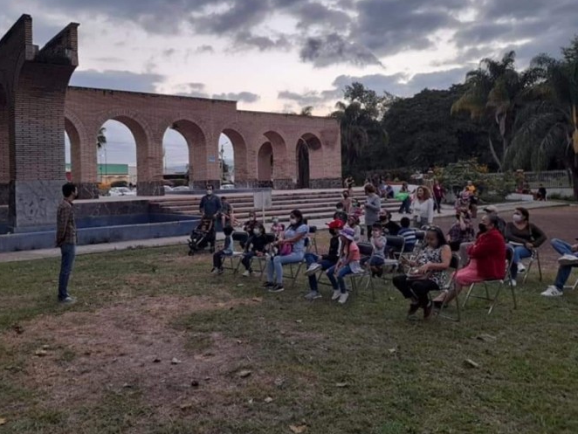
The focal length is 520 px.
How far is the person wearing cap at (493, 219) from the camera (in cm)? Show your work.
Edge pixels: (484, 207), (503, 235)
True size ≈ 41.9 cm
Size in the image = sqrt((503 - 484)^2 + (235 - 207)^2) = 34 px
Distance = focal length * true size / size in the image = 520 * 41.9 / 34 = 640.8 cm
